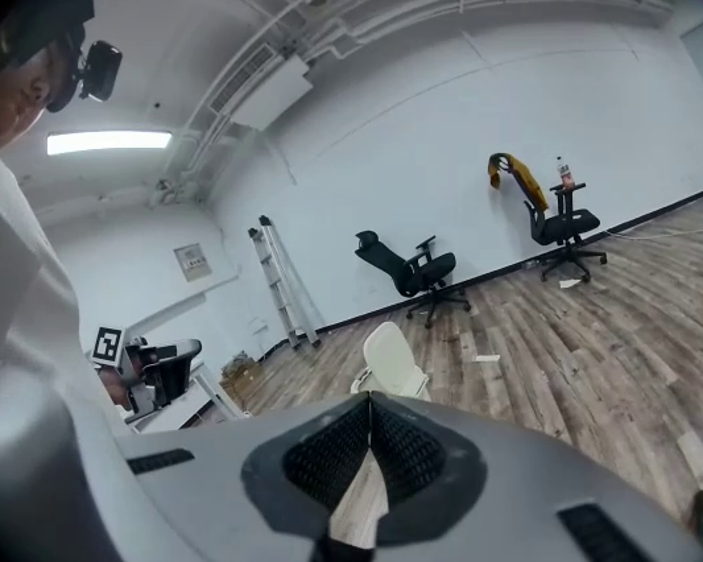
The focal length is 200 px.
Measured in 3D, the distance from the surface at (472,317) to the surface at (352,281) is one hundred fifty-four centimetres.
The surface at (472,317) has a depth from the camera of one hundred forty-seven centimetres.
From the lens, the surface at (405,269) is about two hundred three centimetres away.
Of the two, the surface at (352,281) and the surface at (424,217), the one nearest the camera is the surface at (424,217).
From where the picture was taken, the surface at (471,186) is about one hundred seventy-three centimetres away.
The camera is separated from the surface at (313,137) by two hundred nineteen centimetres.
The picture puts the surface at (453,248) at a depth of two hundred centimetres.
